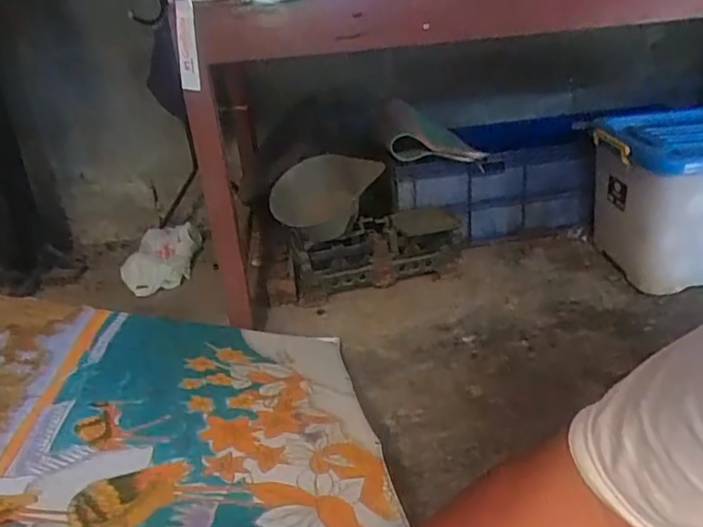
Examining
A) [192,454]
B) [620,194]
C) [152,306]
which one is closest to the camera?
[192,454]

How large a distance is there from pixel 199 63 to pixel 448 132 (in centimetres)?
99.5

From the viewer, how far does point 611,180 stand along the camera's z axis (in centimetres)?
147.7

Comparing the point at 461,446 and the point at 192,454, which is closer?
the point at 192,454

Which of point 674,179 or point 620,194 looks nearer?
point 674,179

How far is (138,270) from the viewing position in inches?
65.29

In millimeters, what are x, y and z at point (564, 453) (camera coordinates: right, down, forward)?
(131, 117, 365)

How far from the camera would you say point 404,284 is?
5.205 ft

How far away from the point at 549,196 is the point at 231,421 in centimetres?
115.9

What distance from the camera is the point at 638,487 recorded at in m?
0.298

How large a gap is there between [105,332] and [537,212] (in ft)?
3.883

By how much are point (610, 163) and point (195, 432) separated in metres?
1.131

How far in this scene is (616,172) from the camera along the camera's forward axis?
1.440 m

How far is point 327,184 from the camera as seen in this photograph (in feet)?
4.844

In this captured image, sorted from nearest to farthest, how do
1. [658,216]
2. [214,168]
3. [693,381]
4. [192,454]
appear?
[693,381] < [192,454] < [214,168] < [658,216]

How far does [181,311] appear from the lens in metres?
1.692

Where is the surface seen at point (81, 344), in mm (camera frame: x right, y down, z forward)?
(-476, 143, 1045)

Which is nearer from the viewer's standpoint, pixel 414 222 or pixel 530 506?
pixel 530 506

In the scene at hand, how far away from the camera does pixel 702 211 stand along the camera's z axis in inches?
50.53

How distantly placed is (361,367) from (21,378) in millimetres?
653

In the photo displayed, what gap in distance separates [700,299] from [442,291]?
0.600m

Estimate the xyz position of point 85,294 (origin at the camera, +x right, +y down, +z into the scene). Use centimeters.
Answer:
(-78.4, 9.2, 175.2)

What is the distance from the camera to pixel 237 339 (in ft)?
3.989
